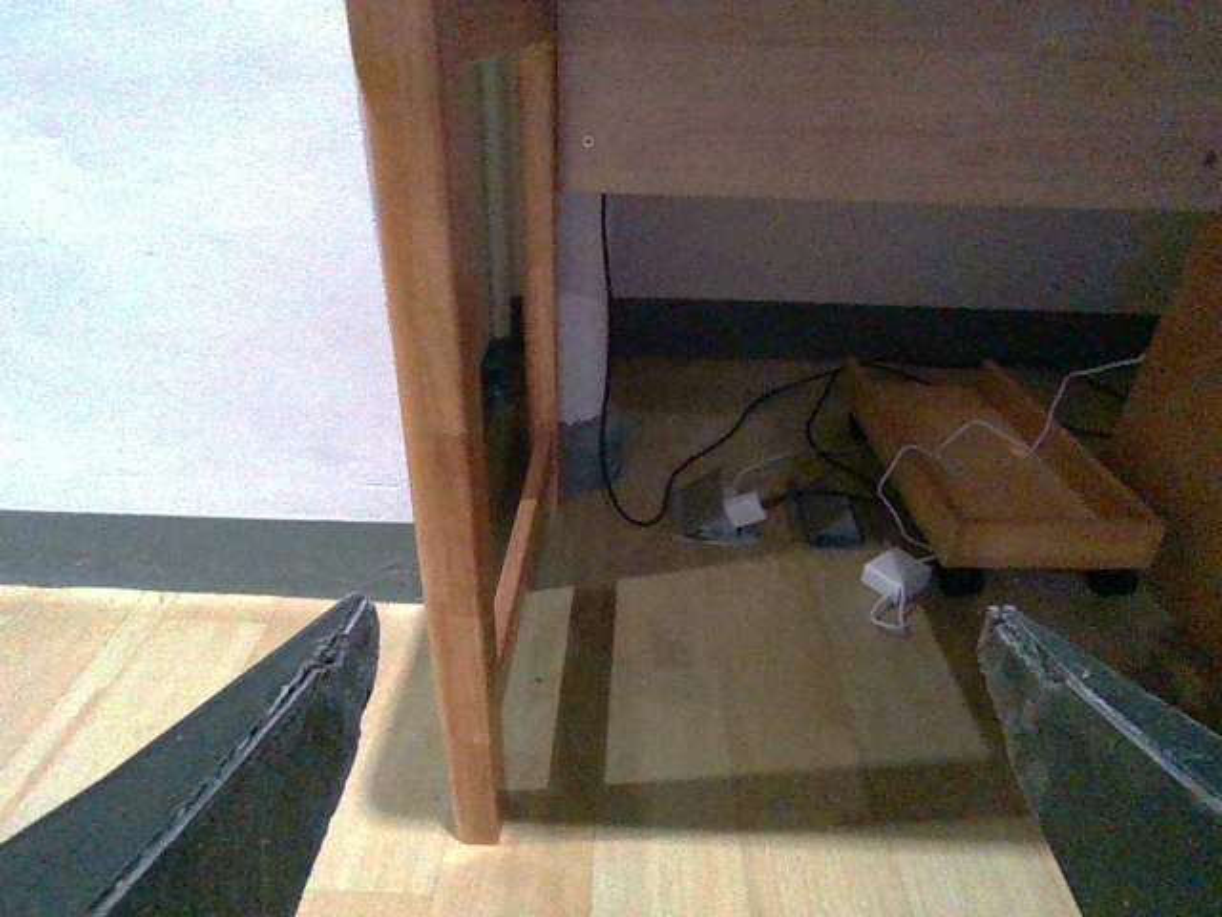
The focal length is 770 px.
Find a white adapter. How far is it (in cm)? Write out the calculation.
Position in the image: (892, 574)
Edge pixels: (872, 561), (920, 591)
Apparent size = √((920 − 872)² + (591 − 561)²) = 57 px
Actual size ≈ 6.3 cm
Depth = focal length × actual size ÷ apparent size = 770 × 6.3 ÷ 57 = 85.1 cm
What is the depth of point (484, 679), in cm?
51.6
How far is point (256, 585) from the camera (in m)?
0.850
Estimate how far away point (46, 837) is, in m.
0.062
